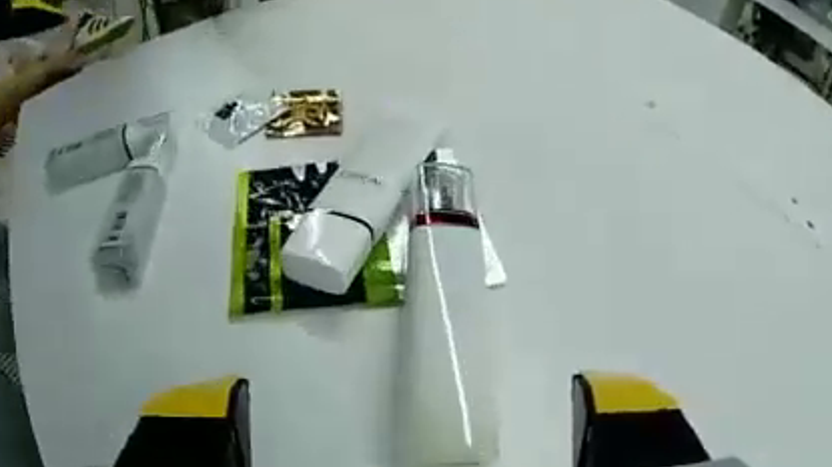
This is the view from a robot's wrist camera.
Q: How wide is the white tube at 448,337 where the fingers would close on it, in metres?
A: 0.037 metres.
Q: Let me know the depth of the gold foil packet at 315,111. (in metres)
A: 0.354 metres.
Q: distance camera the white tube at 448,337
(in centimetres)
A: 17.3 centimetres.
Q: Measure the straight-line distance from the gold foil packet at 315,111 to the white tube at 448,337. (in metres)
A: 0.244 metres.
